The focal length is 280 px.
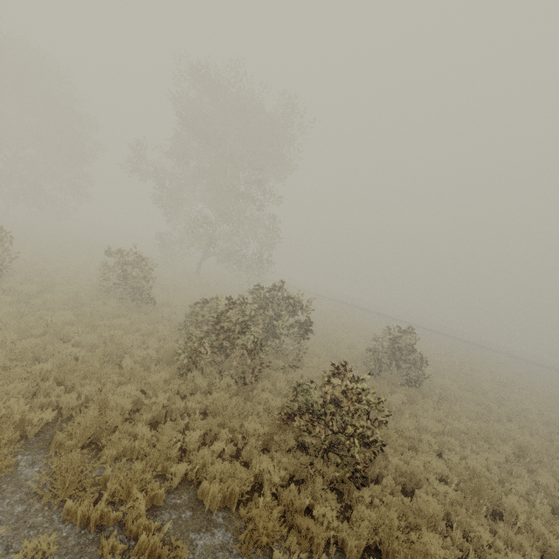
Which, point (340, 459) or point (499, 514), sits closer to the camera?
point (340, 459)

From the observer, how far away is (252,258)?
2670 centimetres

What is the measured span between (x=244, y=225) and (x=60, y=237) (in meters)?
18.1

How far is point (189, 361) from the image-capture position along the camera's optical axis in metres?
9.88

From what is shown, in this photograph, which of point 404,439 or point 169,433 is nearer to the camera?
point 169,433

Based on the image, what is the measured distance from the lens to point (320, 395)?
7.17m

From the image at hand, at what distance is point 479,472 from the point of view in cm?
814

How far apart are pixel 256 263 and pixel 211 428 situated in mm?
20917

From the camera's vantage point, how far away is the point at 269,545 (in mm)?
4574

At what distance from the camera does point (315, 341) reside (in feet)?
57.0

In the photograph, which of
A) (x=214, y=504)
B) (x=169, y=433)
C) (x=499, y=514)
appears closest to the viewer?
(x=214, y=504)

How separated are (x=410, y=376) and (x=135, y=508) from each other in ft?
49.3

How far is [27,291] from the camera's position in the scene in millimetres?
12133

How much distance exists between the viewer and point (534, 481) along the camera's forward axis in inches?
350

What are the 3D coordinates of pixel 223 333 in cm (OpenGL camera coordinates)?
(-196, -187, -972)

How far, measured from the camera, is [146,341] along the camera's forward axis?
10.4 metres

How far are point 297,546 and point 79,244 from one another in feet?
97.7

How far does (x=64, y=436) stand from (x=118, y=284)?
10401mm

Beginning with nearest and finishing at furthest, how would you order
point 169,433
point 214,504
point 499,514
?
1. point 214,504
2. point 169,433
3. point 499,514

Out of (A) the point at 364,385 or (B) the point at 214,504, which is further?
(A) the point at 364,385

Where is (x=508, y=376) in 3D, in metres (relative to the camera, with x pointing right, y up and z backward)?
(19.71, -8.30, -24.03)
